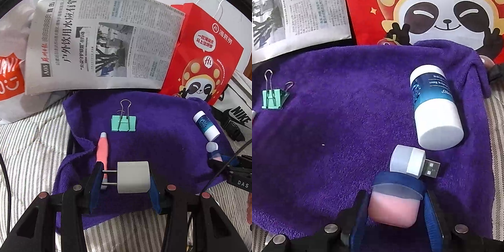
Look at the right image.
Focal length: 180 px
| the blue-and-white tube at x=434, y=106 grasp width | 3.3 cm |
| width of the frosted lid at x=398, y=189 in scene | 1.6 cm |
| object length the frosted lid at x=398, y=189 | 3.5 cm |
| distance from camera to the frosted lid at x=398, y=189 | 11.0 cm |
